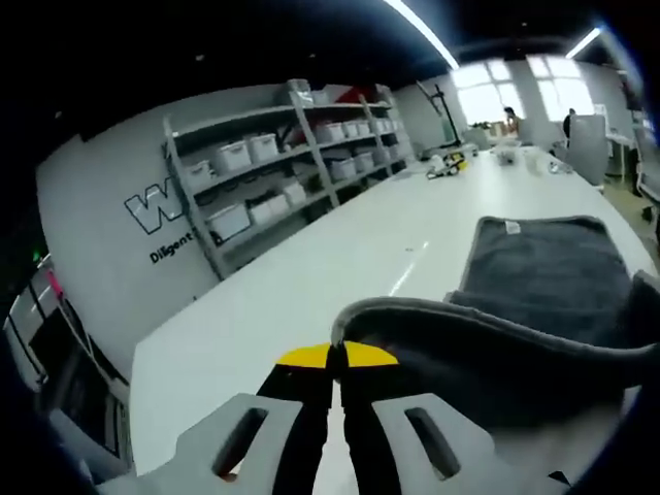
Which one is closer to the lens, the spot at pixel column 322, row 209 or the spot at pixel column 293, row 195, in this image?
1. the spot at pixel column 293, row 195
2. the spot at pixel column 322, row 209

1

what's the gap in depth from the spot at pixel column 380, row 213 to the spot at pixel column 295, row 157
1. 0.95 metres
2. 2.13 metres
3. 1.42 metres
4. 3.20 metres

2

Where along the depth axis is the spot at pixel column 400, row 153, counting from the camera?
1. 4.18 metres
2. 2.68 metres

1

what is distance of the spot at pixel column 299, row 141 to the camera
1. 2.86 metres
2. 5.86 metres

1

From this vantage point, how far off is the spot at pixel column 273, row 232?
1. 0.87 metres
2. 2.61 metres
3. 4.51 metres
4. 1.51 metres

2

